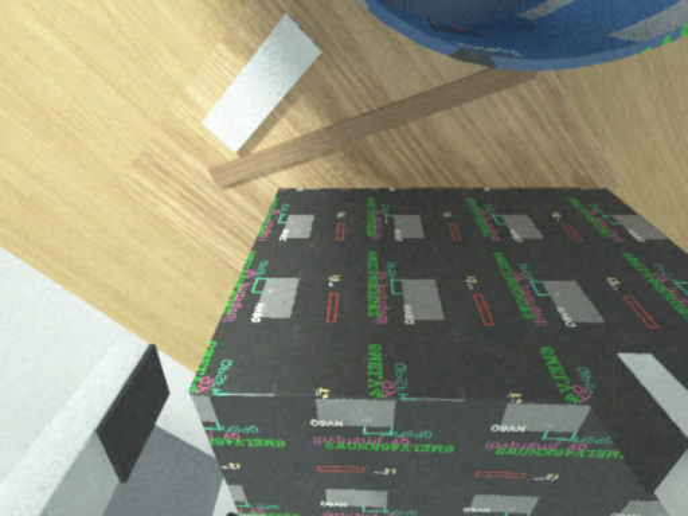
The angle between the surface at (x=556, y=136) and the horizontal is 0°.
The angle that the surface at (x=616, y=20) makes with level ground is 89°.
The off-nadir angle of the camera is 35°.
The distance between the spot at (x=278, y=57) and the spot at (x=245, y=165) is 79 mm.
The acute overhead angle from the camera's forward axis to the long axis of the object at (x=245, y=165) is 66°.
